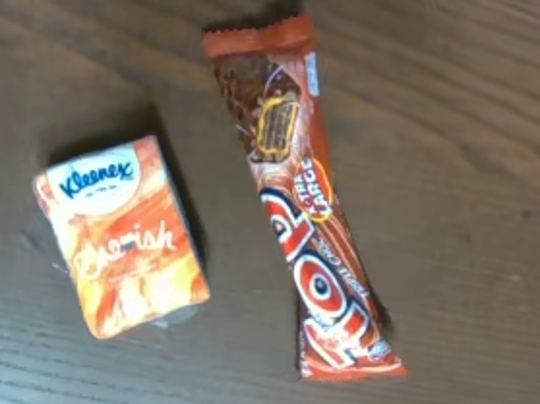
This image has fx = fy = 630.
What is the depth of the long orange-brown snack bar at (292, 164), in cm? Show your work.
Physical size ≈ 16.6 cm
Endpoints: (257, 30), (350, 379)
Apparent size = √((350 − 257)² + (379 − 30)²) = 361 px
Distance from the camera = focal length × physical size ÷ apparent size = 630 × 16.6 ÷ 361 = 29.0 cm
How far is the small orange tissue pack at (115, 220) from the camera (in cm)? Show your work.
Physical size ≈ 7.2 cm
Endpoints: (91, 154), (151, 319)
Apparent size = √((151 − 91)² + (319 − 154)²) = 176 px
Distance from the camera = focal length × physical size ÷ apparent size = 630 × 7.2 ÷ 176 = 25.8 cm
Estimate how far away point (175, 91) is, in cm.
29.2
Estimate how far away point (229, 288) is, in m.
0.30
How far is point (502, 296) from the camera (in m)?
0.35
